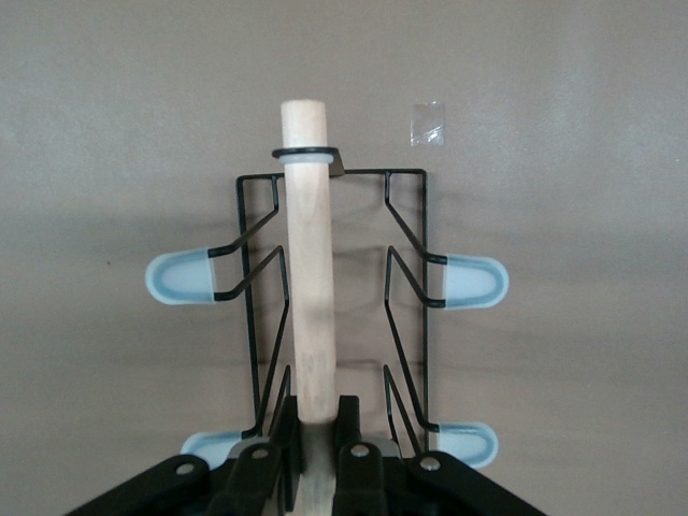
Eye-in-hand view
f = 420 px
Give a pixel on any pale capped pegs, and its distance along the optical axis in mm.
181,281, 145 mm
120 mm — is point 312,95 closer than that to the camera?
No.
